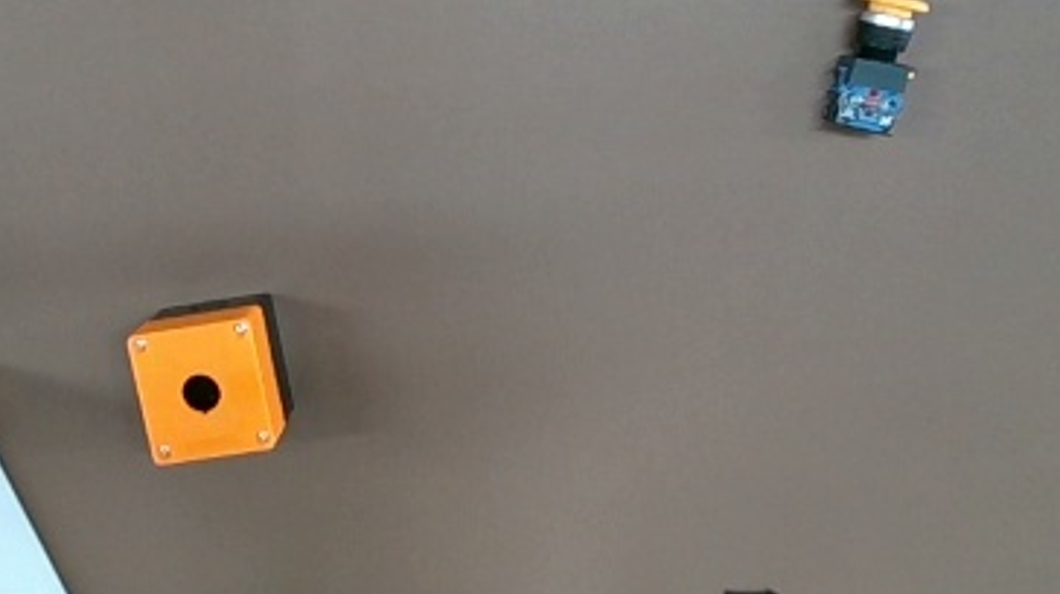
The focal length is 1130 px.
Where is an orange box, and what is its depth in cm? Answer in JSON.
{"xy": [208, 359], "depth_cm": 62.9}
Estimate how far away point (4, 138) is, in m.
0.677
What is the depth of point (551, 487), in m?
0.702
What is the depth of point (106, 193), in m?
0.680
